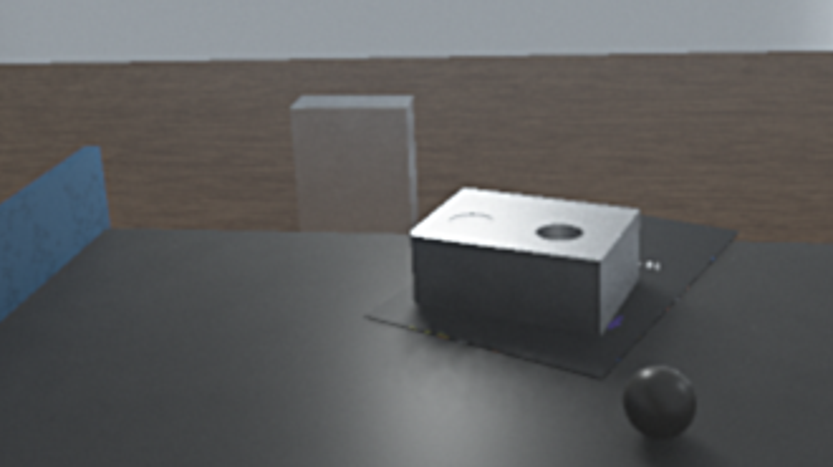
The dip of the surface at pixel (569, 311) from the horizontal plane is 90 deg.
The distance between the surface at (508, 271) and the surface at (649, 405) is 246 millimeters.
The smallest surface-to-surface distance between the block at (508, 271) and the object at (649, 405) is 140 millimeters.
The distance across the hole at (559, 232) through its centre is 49 millimeters.
